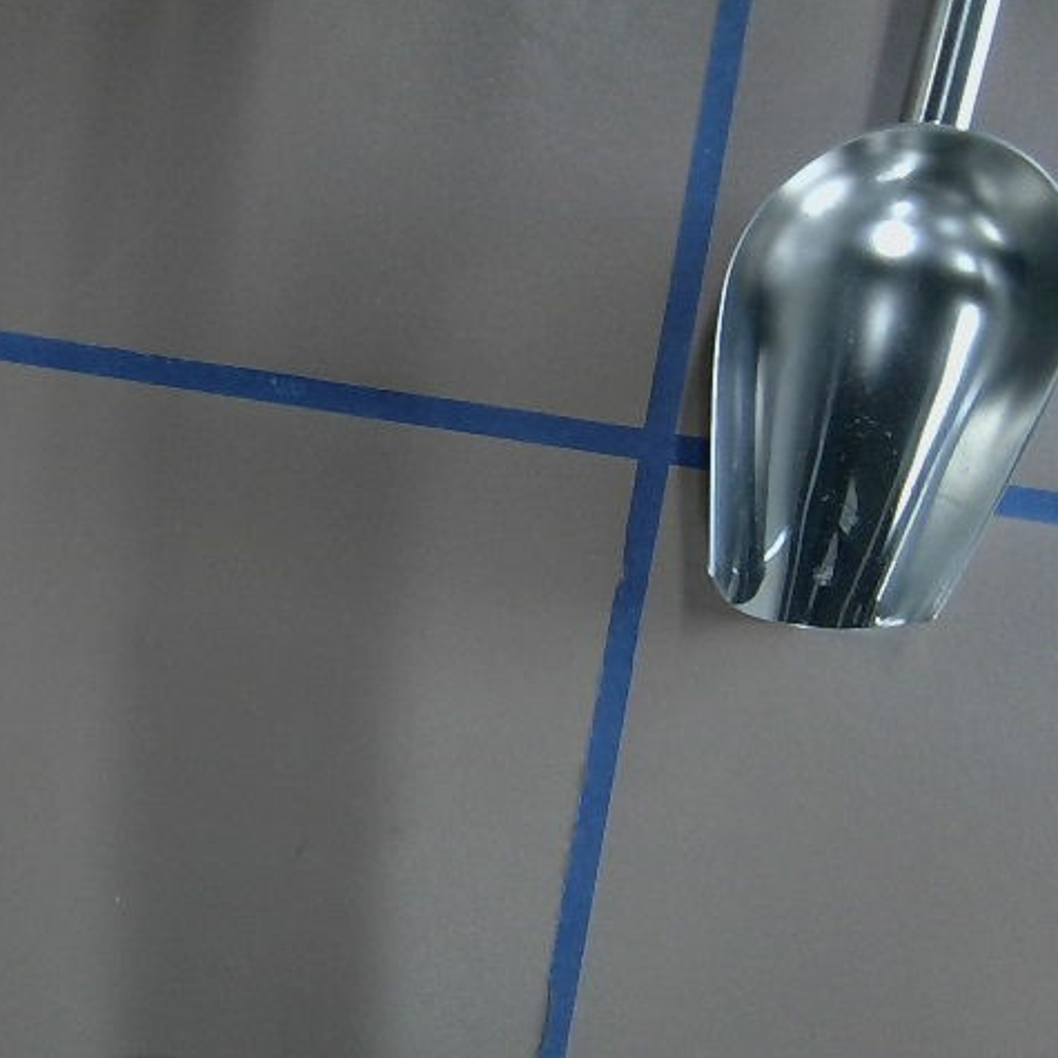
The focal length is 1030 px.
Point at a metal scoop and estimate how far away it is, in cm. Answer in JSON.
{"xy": [867, 368], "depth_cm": 30.4}
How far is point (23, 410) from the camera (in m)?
0.34
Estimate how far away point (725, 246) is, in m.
0.33
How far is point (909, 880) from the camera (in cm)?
33.2
